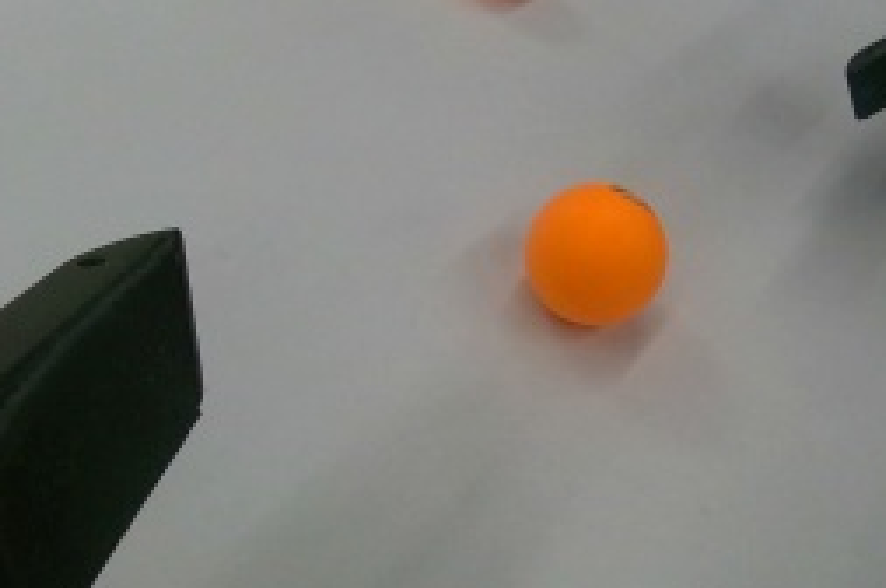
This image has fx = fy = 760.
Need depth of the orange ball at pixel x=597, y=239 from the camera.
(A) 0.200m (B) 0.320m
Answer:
(A) 0.200m
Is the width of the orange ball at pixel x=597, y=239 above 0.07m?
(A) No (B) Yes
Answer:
(A) No
